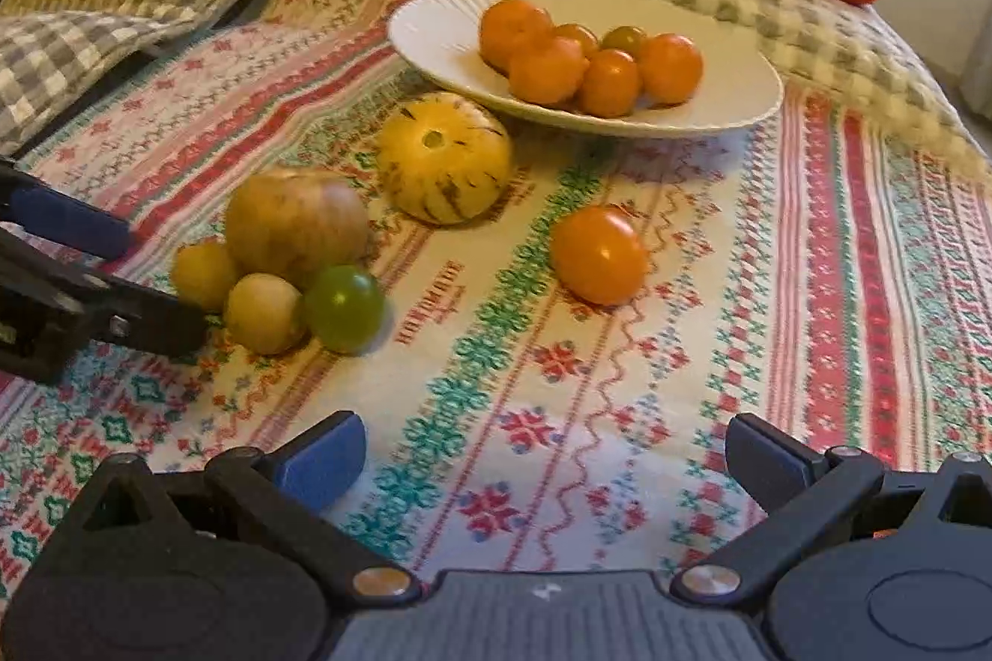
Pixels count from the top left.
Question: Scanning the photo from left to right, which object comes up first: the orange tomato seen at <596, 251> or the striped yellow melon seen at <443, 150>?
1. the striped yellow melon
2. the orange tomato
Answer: 1.

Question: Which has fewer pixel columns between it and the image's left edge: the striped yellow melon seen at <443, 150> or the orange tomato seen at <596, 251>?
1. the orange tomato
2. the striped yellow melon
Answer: 2.

